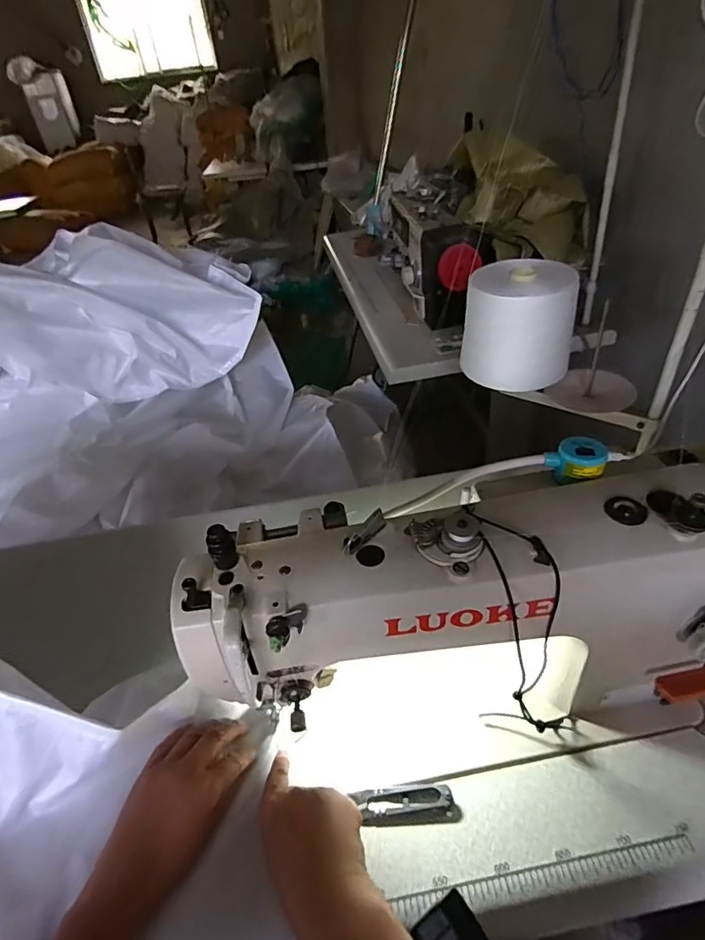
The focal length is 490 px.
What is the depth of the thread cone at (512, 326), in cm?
75.2
